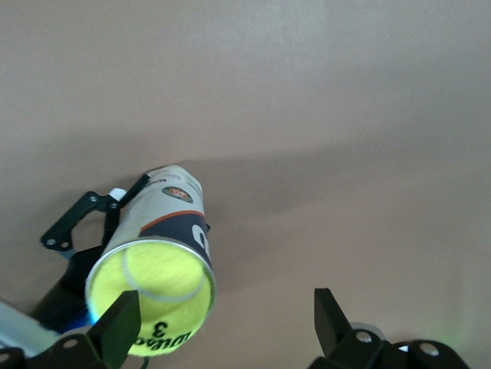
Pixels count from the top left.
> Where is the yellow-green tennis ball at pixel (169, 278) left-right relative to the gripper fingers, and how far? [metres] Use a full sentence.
The sideways correction needed to align the end effector with the yellow-green tennis ball at pixel (169, 278) is 0.036 m to the left.
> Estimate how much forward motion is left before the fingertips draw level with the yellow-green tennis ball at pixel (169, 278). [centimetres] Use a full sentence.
Along the gripper's pointing direction, the yellow-green tennis ball at pixel (169, 278) lies ahead of the fingertips by 1.8 cm.
